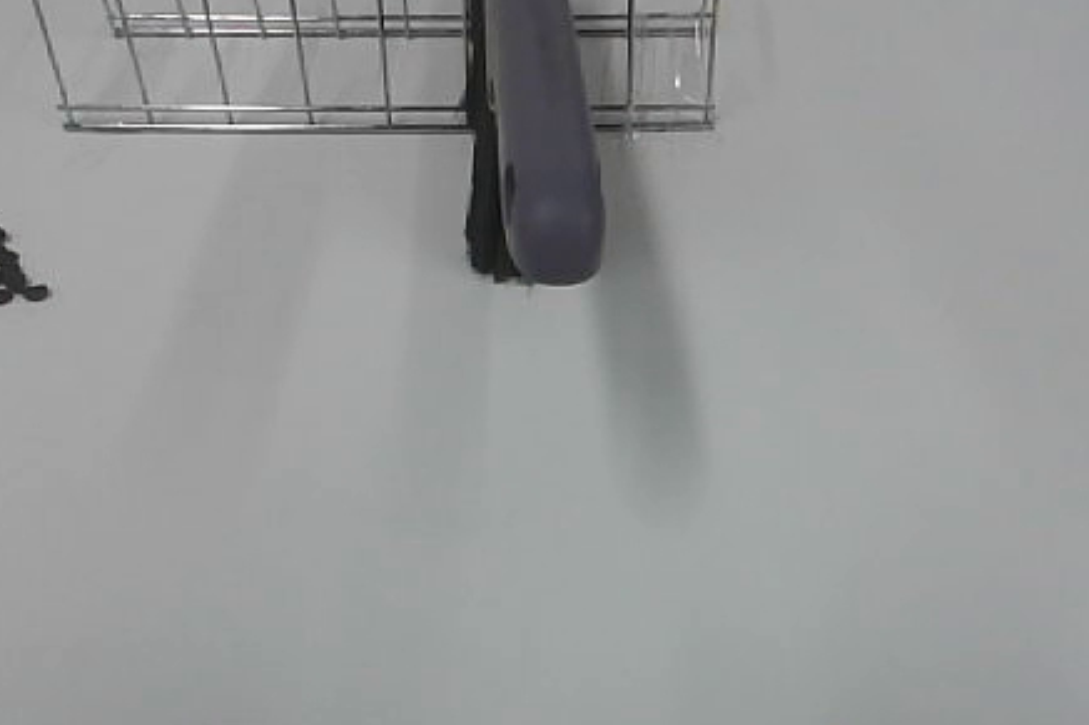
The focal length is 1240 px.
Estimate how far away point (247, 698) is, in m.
0.392
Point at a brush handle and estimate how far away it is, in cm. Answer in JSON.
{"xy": [554, 217], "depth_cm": 33.8}
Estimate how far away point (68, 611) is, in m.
0.414
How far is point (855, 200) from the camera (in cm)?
54.5
